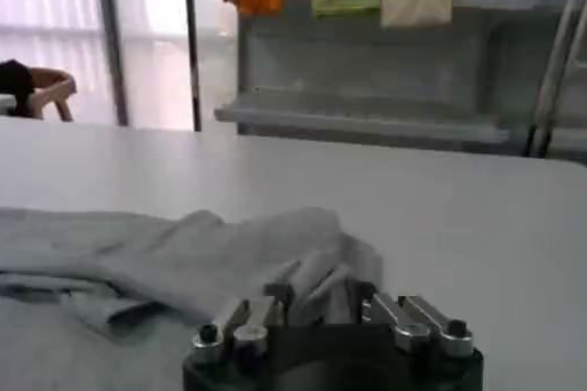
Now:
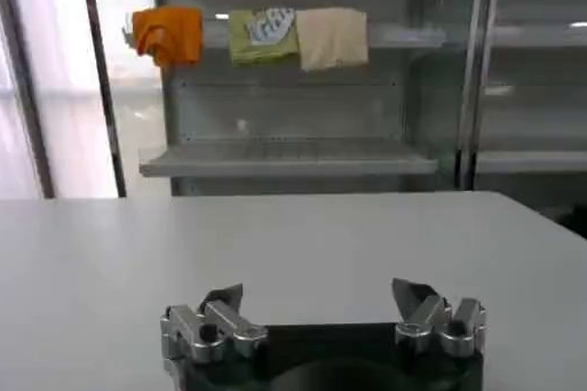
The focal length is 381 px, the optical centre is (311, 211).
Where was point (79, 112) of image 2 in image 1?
[156, 53]
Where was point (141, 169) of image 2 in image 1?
[214, 113]
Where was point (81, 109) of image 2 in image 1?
[158, 49]
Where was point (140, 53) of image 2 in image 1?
[225, 0]
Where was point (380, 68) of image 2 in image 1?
[461, 29]
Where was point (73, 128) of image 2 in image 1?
[150, 70]
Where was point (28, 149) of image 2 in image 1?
[109, 86]
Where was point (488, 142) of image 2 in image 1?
[567, 117]
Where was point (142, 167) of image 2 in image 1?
[215, 111]
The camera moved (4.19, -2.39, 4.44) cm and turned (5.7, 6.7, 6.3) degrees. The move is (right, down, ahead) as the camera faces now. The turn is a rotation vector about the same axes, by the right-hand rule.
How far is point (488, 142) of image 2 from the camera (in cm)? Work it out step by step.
In image 1: (567, 117)
Lens distortion: small
Corrected for the turn = (567, 117) rotated by (-5.7, -6.7, -6.3) degrees = (494, 138)
Parallax in x = 494 - 488 = 6 px, too small to triangulate
Depth ~ 148.2 cm
